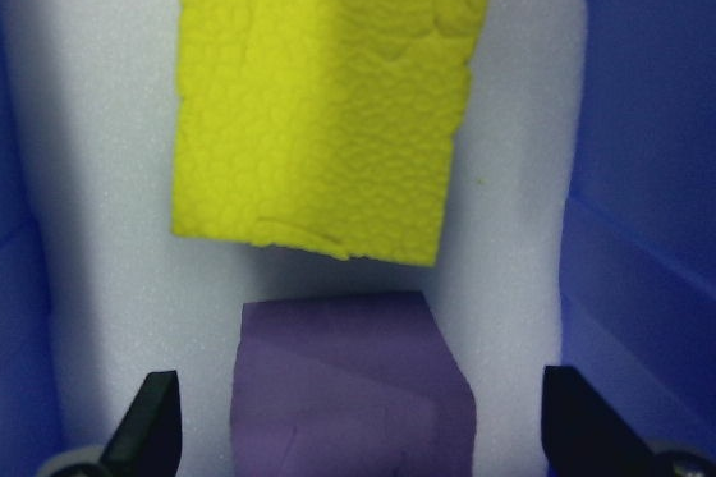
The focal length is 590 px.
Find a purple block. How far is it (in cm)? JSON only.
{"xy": [347, 370], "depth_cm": 15.2}
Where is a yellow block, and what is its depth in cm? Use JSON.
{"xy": [327, 118], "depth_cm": 11.7}
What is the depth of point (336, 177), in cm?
12.0
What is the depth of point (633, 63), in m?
0.155
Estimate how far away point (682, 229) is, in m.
0.138
